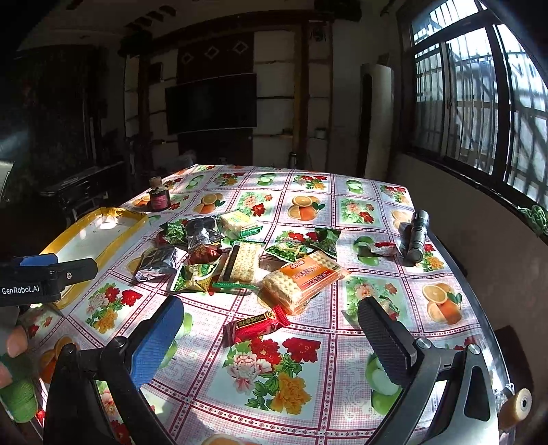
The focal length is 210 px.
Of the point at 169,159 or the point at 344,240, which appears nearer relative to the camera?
the point at 344,240

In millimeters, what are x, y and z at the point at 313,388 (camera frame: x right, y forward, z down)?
(42, 163, 148)

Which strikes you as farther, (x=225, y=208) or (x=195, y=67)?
(x=195, y=67)

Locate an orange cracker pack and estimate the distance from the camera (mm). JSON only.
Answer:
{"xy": [301, 281], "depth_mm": 271}

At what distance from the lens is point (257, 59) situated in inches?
73.55

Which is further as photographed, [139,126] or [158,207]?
[139,126]

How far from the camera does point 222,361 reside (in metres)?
0.189

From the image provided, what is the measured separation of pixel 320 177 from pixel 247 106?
6.826ft

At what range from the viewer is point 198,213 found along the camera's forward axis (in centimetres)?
51.0

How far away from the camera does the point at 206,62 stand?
190.6 cm

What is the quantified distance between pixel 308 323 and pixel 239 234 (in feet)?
0.705

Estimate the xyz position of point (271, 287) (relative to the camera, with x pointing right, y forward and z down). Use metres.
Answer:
(0.001, 0.273, 0.068)

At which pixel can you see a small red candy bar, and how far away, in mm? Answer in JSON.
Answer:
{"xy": [255, 325], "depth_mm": 214}

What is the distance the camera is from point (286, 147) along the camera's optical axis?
2362 mm

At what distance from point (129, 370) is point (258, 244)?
303 mm

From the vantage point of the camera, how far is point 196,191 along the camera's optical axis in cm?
59.9

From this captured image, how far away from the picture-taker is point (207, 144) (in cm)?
249.4

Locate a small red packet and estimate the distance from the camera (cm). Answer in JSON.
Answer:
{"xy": [384, 248], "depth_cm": 34.6}

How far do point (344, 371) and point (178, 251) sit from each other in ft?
1.076

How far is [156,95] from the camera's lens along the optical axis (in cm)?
219.4

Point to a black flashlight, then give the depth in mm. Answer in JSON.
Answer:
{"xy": [416, 236], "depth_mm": 348}
